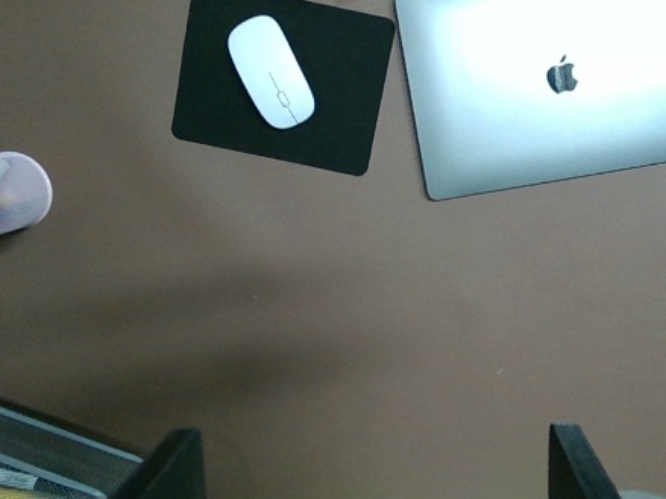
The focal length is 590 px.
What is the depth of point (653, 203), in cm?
61.8
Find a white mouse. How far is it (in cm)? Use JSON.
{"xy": [261, 52], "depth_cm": 57.4}
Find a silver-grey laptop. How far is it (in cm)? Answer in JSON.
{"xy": [568, 70], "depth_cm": 59.2}
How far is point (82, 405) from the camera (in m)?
0.652
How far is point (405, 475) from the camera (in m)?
0.667
